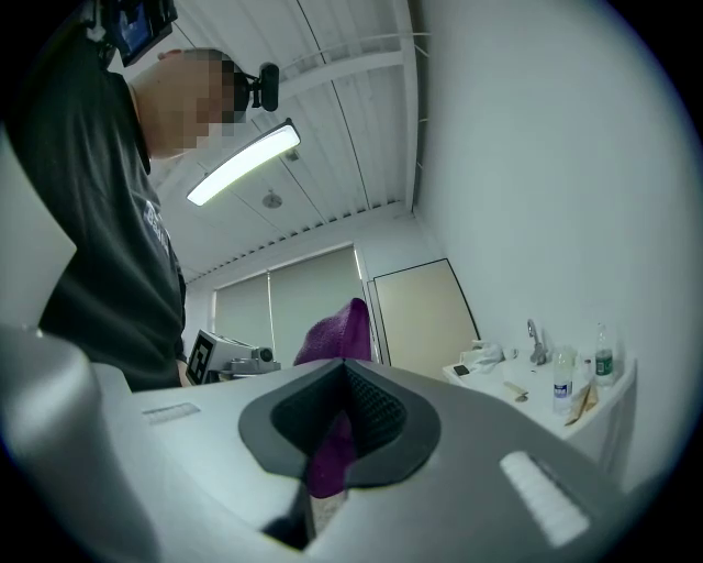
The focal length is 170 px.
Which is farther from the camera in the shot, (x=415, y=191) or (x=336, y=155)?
(x=415, y=191)

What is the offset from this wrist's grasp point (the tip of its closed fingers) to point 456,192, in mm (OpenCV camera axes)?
(892, -766, 1069)

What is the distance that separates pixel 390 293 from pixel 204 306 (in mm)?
4042

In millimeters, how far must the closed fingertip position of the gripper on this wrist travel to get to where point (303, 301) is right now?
2707

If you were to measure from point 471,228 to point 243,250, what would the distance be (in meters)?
3.44

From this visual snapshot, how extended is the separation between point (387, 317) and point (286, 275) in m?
2.02

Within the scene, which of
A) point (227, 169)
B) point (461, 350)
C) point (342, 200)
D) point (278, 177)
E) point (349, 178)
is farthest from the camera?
point (342, 200)

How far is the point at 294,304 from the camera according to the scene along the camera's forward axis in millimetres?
2707

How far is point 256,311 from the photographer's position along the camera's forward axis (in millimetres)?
2873

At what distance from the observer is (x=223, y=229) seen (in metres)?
2.16

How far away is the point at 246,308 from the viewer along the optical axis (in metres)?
2.96

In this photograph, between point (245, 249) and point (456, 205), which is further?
point (245, 249)

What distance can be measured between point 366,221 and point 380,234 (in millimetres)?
325

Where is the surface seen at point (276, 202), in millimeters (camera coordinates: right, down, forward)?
(-766, -767, 1539)

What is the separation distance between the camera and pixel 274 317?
8.998 ft

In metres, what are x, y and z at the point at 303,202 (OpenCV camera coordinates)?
(-0.647, -1.025, 2.121)

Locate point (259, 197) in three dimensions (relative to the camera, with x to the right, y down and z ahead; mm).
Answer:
(-1156, -1018, 1837)

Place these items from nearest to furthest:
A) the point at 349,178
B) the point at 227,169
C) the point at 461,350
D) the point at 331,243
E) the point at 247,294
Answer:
the point at 227,169 → the point at 461,350 → the point at 349,178 → the point at 331,243 → the point at 247,294

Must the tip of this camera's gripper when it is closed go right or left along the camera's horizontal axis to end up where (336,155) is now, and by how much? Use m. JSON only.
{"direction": "left", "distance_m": 0.147}

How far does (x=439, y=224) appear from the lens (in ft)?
5.71

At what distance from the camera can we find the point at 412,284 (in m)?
1.80

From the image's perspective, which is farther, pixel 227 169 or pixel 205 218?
pixel 205 218

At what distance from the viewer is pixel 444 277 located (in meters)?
1.71

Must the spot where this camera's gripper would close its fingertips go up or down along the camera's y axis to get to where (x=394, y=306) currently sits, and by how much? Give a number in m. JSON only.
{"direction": "down", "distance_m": 0.255}

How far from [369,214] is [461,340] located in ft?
6.93

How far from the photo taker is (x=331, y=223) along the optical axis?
2.65m

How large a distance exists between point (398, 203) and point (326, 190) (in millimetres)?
1135
